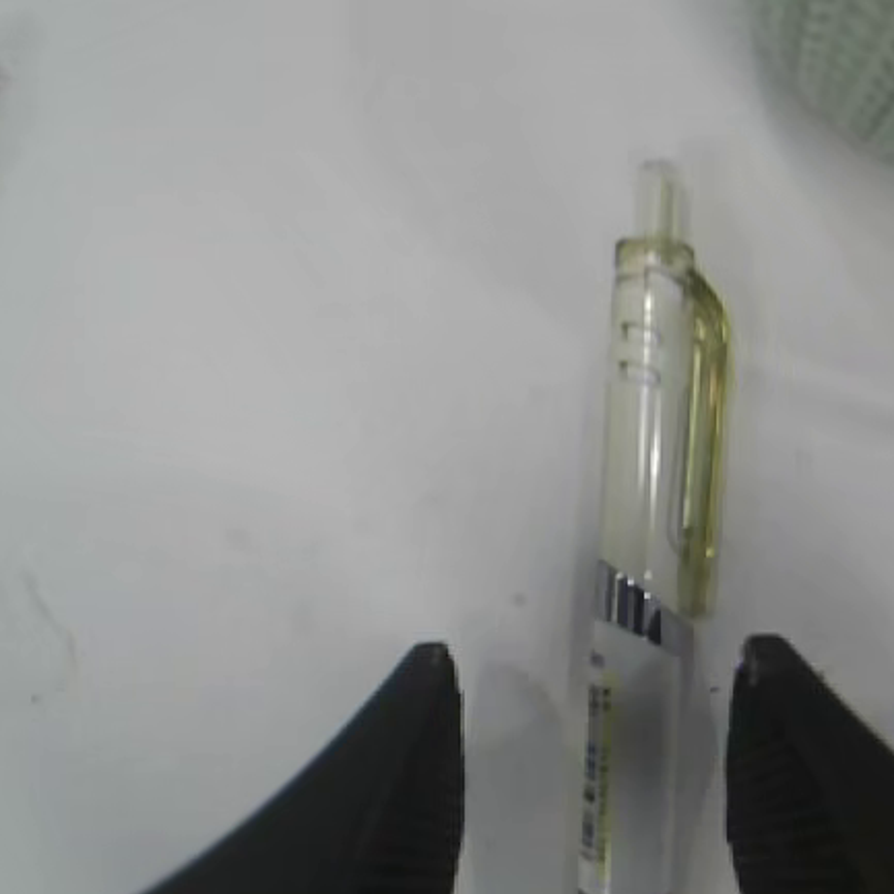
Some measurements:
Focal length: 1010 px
The yellow pen at (649,556) sideways from the fingers: how far? Measure in centimetres. Return JSON. Positive means right.
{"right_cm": 0.8}
What forward distance along the gripper's pointing direction separates the fingertips from the yellow pen at (649,556)? Measure in centimetres. Return JSON.
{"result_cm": 1.1}
What is the up/down distance the TCP must travel in the tool frame to align with the yellow pen at (649,556)? Measure in centimetres. Return JSON. Positive means up.
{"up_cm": 0.9}
